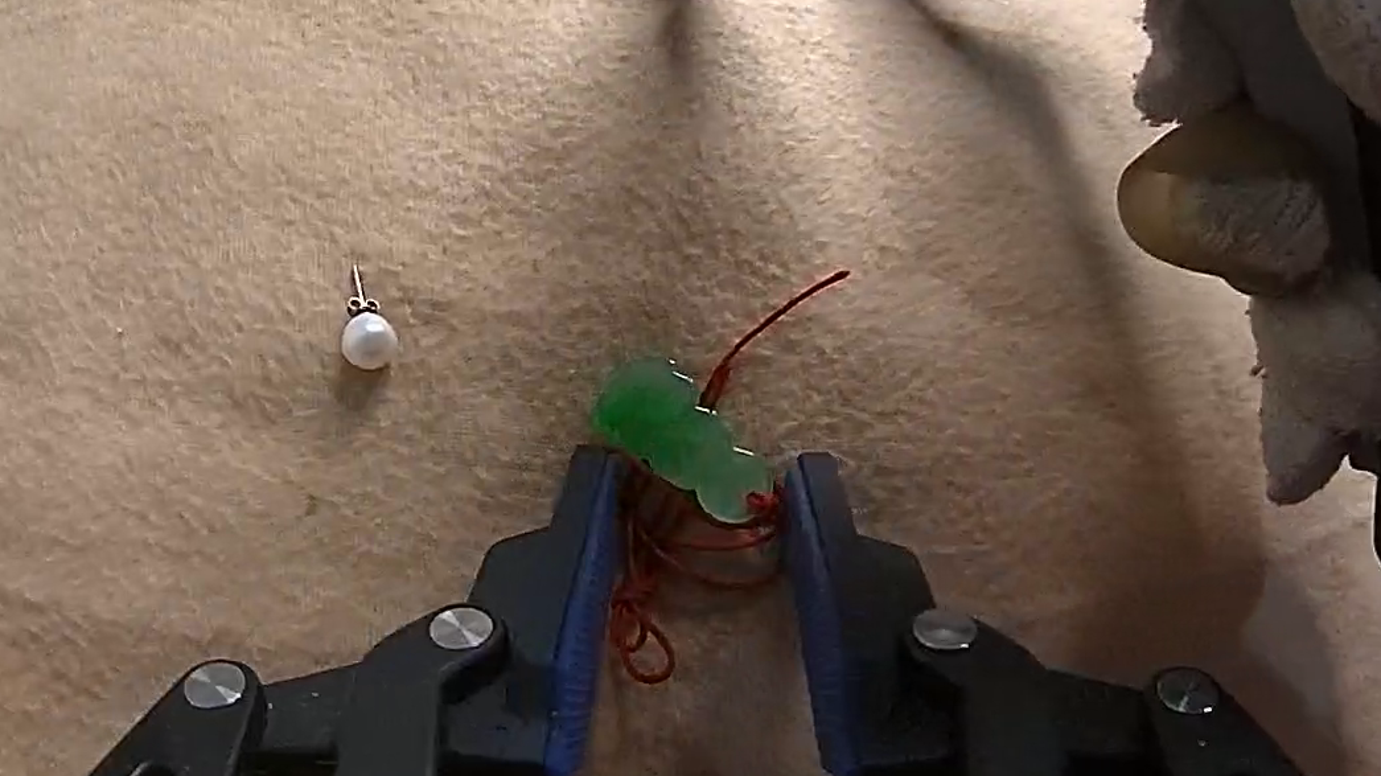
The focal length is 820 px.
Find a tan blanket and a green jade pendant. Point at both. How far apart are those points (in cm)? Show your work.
Tan blanket: pixel (27, 116), depth ≈ 12.6 cm
Green jade pendant: pixel (650, 415), depth ≈ 12.4 cm
Gap across the image ≈ 14.4 cm
Depth gap = 12.6 - 12.4 = 0.2 cm
Straight-line distance = √(gap across the image² + depth gap²) = √(14.4² + 0.2²) = 14.4 cm
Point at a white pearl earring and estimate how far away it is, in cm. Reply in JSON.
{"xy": [364, 344], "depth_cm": 11.9}
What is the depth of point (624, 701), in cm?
10.7
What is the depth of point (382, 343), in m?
0.120
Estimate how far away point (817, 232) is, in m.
0.148
